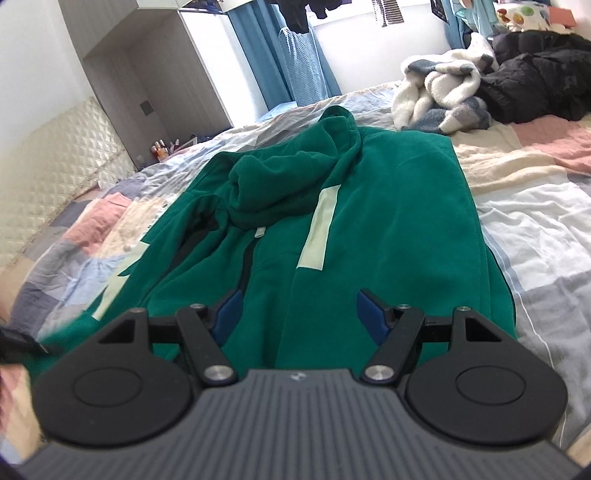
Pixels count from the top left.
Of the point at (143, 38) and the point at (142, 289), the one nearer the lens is the point at (142, 289).
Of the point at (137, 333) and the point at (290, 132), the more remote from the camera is the point at (290, 132).
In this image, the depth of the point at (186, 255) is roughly 36.4cm.
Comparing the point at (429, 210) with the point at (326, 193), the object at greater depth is the point at (326, 193).
